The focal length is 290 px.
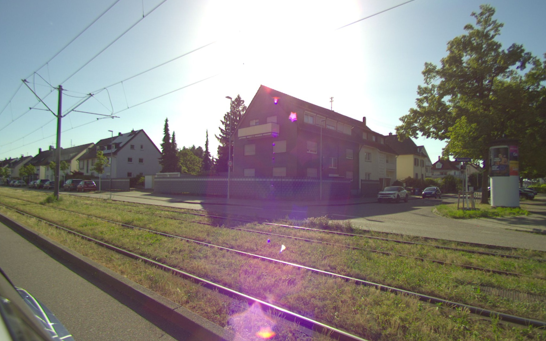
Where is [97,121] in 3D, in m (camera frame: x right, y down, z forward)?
(-11.95, -3.28, 19.38)

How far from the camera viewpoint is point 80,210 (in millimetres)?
14148

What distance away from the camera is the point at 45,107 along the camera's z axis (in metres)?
17.3

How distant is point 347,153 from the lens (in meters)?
35.8

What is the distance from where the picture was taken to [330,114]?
41.0 metres

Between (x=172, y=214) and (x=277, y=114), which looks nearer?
(x=172, y=214)

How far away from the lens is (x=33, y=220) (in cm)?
984

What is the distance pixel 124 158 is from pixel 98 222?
51850 mm

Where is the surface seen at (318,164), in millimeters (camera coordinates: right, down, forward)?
(4870, -582, 30713)

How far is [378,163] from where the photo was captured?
40550 mm

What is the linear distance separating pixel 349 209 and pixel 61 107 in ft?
63.9

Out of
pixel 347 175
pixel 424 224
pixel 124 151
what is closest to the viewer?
pixel 424 224

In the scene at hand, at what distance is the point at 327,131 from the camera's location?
32587 mm

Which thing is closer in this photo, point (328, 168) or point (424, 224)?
point (424, 224)

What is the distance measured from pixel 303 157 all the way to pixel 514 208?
1679 cm

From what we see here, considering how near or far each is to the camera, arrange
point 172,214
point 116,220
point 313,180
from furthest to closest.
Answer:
1. point 313,180
2. point 172,214
3. point 116,220

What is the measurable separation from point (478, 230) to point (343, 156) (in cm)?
2450

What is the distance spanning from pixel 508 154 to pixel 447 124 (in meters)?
5.68

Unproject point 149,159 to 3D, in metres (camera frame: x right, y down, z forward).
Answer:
(-25.97, -2.21, 59.86)

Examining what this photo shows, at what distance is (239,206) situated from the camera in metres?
20.4

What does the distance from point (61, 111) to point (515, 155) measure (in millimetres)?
27621

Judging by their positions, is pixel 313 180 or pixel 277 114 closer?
pixel 313 180

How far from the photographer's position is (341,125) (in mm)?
35434
